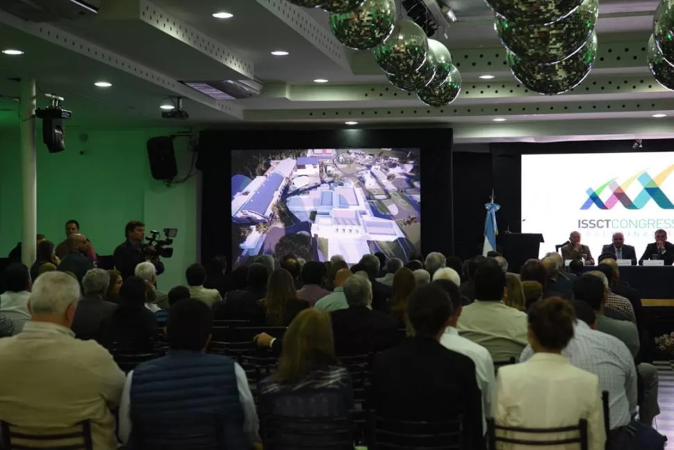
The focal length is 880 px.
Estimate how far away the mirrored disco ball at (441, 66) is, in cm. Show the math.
Opposite edges: (434, 39), (435, 87)
Actual size: about 32.7 cm
Size in the image = sqrt((435 - 434)^2 + (87 - 39)^2) = 48 px
Depth = focal length * actual size / size in the image = 880 * 32.7 / 48 = 599.5 cm
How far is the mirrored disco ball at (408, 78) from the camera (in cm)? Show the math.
Opposite edges: (390, 83), (434, 58)
Actual size: about 32.1 cm
Size in the image = sqrt((434 - 390)^2 + (83 - 58)^2) = 51 px
Depth = focal length * actual size / size in the image = 880 * 32.1 / 51 = 553.9 cm
